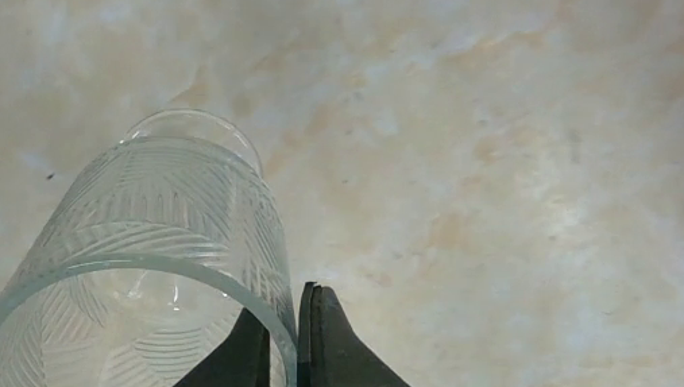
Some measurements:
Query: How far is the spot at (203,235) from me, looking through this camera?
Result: 12.6 centimeters
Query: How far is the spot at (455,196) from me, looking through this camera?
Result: 32.1 centimeters
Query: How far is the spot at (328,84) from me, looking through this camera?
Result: 30.7 centimeters
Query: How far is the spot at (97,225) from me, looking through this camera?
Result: 12.2 centimeters
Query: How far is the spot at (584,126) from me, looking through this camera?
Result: 32.1 centimeters
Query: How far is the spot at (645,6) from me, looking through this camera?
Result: 31.5 centimeters
